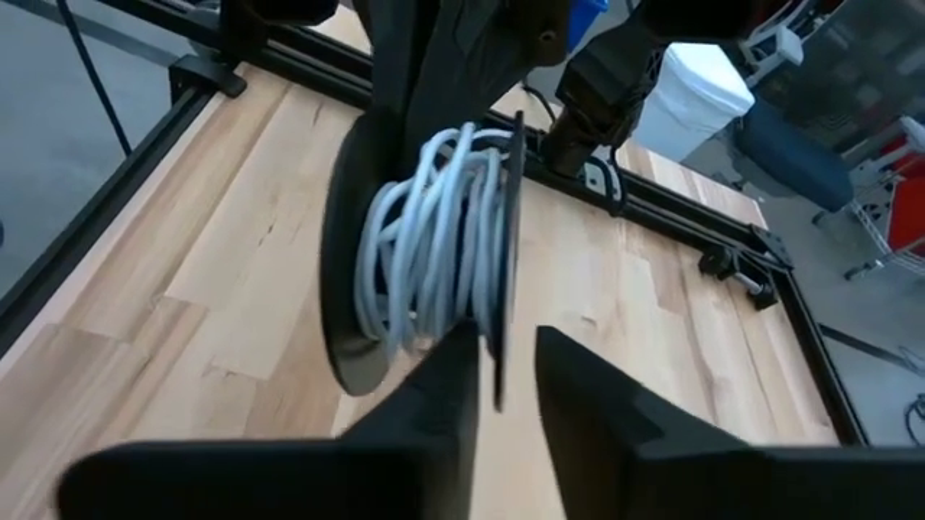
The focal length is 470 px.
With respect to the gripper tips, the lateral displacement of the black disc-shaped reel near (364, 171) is 3.4 cm left.
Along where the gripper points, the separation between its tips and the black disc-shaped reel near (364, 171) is 1.3 cm.
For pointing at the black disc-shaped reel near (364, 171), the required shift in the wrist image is up.
